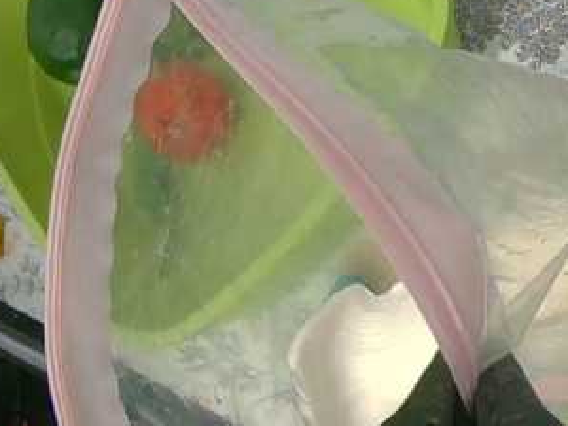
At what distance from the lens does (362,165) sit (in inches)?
5.11

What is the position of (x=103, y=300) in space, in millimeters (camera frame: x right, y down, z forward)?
(-42, 21, 213)

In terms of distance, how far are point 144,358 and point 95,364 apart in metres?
0.01

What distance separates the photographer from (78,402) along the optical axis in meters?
0.21

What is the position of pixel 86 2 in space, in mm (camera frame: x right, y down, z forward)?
(-124, -137, 588)

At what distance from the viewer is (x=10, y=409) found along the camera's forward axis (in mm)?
600

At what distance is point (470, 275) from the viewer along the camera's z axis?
0.396 ft

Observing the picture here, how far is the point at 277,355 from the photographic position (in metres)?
0.21

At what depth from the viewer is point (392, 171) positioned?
0.425ft

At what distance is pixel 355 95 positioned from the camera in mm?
146

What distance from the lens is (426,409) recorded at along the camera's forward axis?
104mm

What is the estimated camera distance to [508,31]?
46.0 centimetres

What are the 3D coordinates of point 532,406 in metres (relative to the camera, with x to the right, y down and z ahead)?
(0.032, 0.025, 0.101)
